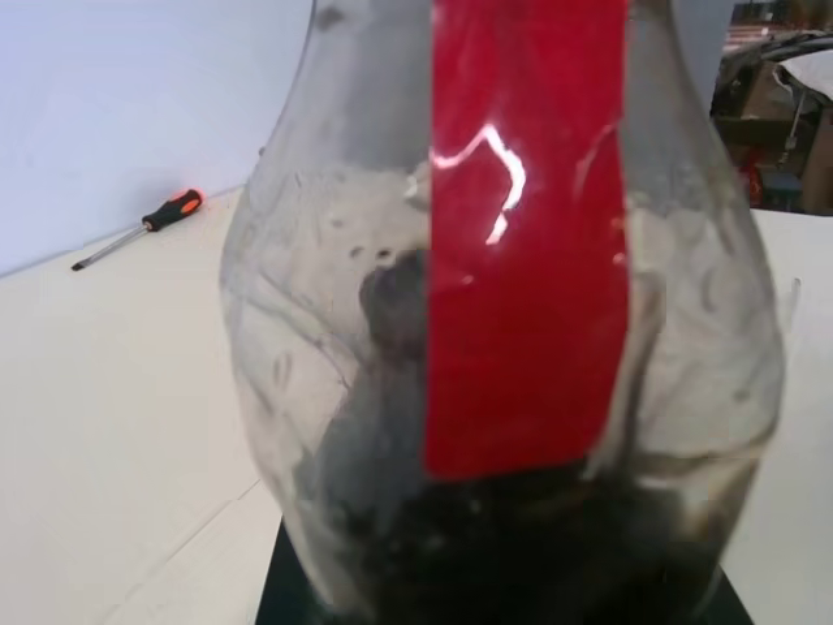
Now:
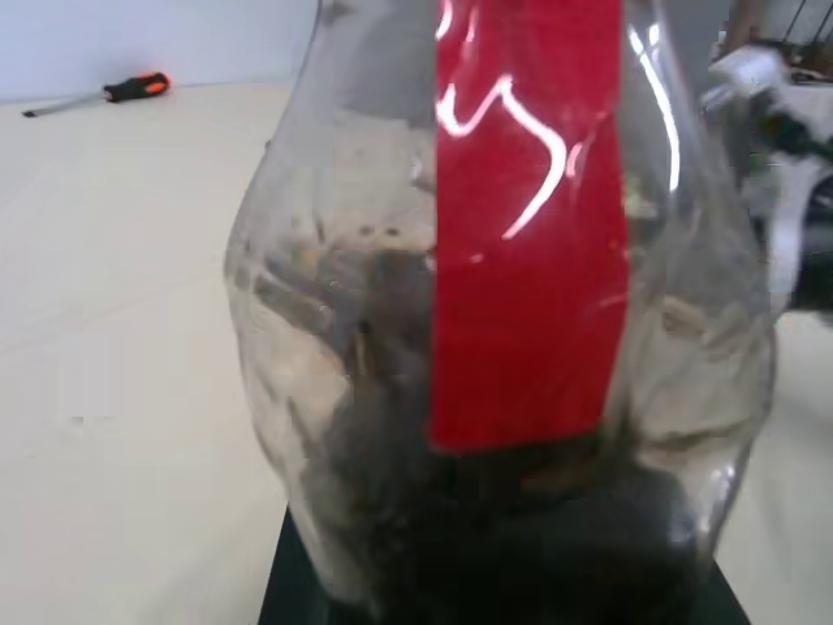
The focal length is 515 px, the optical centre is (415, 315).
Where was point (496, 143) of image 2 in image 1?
moved
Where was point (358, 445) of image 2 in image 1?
on the gripper
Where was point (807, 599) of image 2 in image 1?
out of view
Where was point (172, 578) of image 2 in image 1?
out of view
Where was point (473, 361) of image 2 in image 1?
on the gripper
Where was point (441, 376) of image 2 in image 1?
on the gripper
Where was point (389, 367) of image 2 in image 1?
on the gripper
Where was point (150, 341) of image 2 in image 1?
hidden
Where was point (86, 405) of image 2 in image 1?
out of view
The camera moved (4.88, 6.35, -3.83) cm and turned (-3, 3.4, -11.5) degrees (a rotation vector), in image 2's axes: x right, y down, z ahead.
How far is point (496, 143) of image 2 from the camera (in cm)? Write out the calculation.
In image 1: it moved, so can't triangulate
Depth ≈ 9.5 cm
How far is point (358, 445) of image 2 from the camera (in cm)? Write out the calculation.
In image 1: it moves with the camera, so can't triangulate
Depth ≈ 8.3 cm
